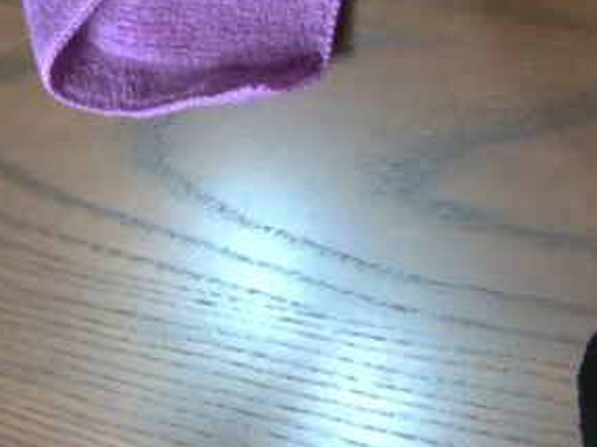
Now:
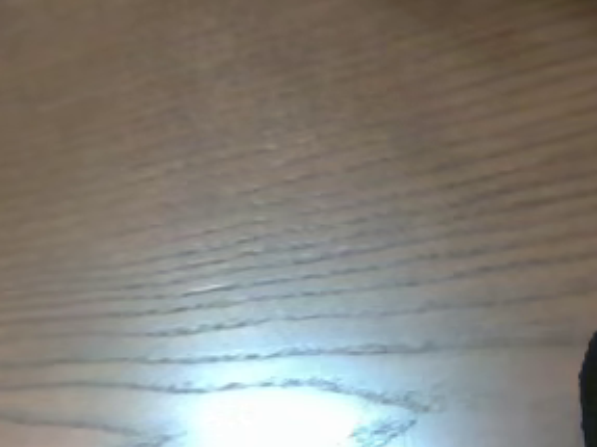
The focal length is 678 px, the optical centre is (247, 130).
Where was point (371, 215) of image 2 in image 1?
out of view
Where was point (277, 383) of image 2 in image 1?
out of view
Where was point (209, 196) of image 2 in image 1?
out of view
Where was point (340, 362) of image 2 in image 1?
out of view
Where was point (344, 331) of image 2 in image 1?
out of view
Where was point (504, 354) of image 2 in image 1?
out of view
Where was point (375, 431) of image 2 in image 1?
out of view
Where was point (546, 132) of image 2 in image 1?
out of view
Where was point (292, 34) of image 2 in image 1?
out of view
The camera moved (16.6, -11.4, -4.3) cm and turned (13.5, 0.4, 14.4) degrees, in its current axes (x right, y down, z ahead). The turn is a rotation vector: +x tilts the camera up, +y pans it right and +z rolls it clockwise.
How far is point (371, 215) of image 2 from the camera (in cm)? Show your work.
In image 1: out of view, so can't triangulate
Estimated depth ≈ 20.7 cm
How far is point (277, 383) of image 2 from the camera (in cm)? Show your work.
In image 1: out of view, so can't triangulate
Estimated depth ≈ 21.7 cm
